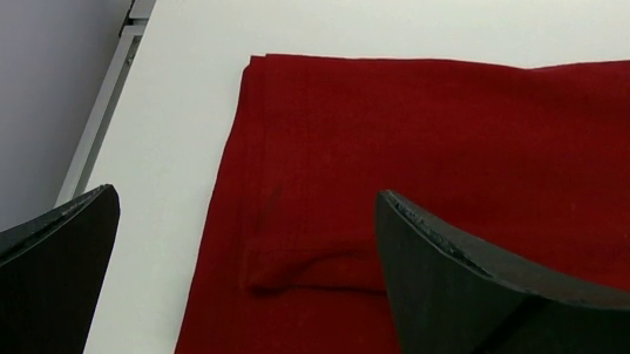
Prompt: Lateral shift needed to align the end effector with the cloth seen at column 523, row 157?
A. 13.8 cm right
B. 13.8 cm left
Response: A

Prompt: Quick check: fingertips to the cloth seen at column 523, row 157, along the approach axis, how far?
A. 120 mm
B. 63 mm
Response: B

